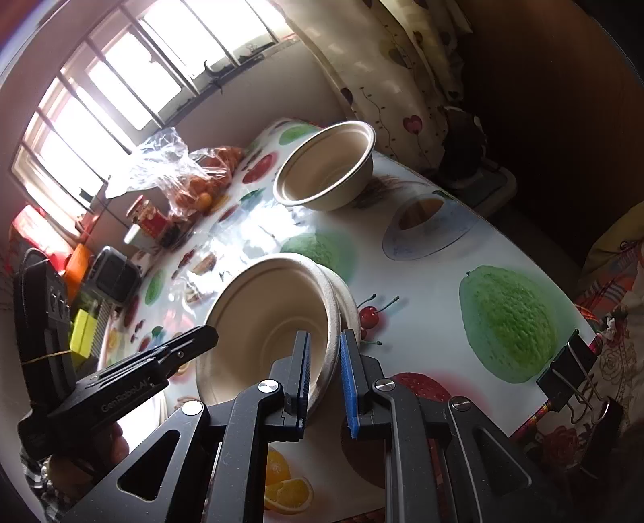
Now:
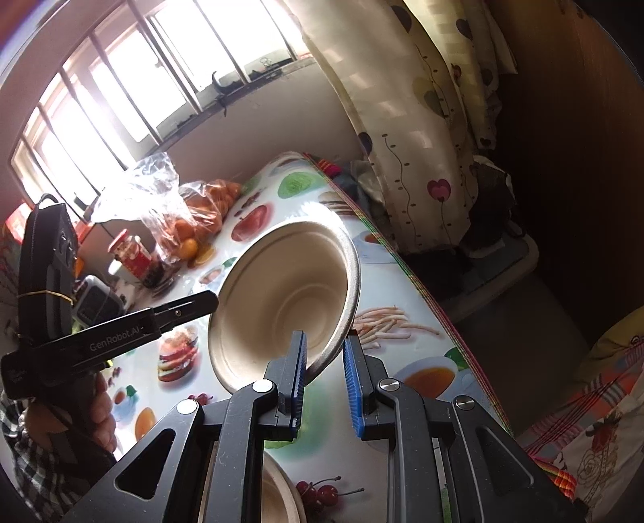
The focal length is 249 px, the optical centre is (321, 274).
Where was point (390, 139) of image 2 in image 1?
[366, 90]
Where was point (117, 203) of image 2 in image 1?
[129, 179]
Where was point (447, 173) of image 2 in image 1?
[417, 110]
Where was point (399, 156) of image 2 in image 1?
[376, 102]
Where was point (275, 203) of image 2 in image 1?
[278, 150]
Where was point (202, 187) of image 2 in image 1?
[210, 151]
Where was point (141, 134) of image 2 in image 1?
[143, 122]
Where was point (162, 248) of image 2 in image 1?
[178, 207]
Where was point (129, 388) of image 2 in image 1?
[155, 330]
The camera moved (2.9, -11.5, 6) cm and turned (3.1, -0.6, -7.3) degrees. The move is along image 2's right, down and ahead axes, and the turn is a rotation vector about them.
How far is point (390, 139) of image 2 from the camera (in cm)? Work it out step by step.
In image 1: (366, 90)
Lens distortion: too large to triangulate
Depth ≈ 35.7 cm
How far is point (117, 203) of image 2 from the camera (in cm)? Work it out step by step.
In image 1: (129, 179)
Lens distortion: too large to triangulate
Depth ≈ 40.3 cm
